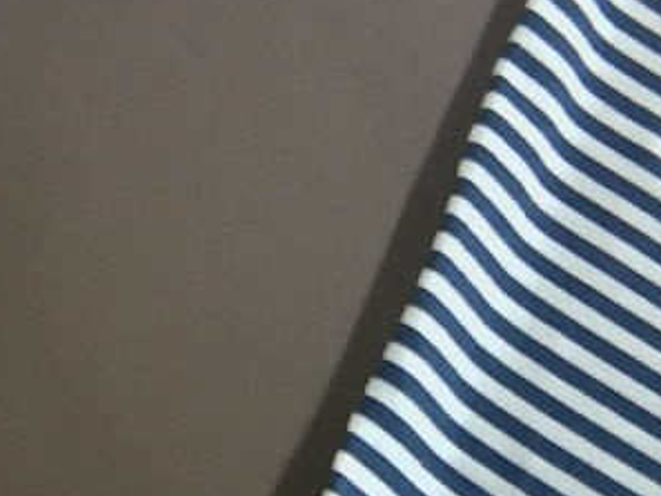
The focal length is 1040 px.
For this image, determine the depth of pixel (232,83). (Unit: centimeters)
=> 17.9 centimeters
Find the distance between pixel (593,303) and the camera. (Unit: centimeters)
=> 19.2 centimeters
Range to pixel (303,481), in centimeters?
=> 16.8 centimeters
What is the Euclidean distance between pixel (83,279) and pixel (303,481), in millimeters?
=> 49 millimeters
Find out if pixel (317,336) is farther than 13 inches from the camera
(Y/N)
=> N
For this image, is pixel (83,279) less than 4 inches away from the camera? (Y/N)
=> N
